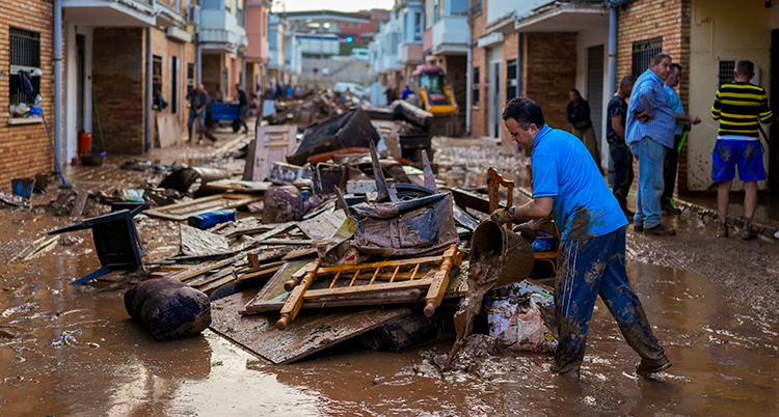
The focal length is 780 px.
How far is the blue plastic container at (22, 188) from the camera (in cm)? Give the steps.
Edges: (11, 187), (33, 187)
Physical span ≈ 32.1 cm
Span in pixels = 33 - 11 = 22 px
Depth = focal length × physical span / span in pixels = 780 × 32.1 / 22 = 1138.1 cm
